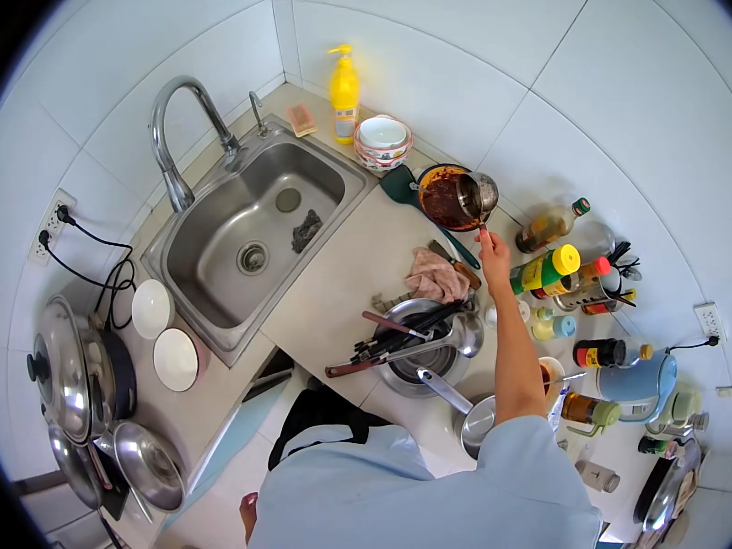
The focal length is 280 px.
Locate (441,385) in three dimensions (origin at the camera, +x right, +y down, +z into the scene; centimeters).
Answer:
(14.2, 21.2, 49.4)

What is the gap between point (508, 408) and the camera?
0.32 metres

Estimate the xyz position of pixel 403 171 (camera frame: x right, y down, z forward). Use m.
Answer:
(0.089, -0.251, 0.649)

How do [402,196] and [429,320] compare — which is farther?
[402,196]

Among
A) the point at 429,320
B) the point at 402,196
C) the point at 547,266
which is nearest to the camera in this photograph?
the point at 547,266

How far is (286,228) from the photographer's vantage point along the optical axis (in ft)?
2.83

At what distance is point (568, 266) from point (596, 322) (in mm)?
422

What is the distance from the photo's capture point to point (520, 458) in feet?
0.65

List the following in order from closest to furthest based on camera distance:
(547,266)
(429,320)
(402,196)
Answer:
(547,266)
(429,320)
(402,196)

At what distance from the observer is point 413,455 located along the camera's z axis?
38.8 cm

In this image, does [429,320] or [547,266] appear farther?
[429,320]

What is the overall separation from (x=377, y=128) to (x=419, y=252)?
0.31m

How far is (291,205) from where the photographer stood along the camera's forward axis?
873 millimetres

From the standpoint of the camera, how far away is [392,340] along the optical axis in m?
0.57

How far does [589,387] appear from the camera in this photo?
1.922ft

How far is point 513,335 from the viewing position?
1.265 ft

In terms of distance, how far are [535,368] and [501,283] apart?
0.514 feet

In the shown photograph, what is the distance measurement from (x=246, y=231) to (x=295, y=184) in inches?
8.50

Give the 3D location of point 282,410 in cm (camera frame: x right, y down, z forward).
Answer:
(-39.1, 60.9, 112.9)

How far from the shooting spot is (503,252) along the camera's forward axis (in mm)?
465

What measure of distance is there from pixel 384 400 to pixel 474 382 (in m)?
0.21

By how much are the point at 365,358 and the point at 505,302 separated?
11.30 inches
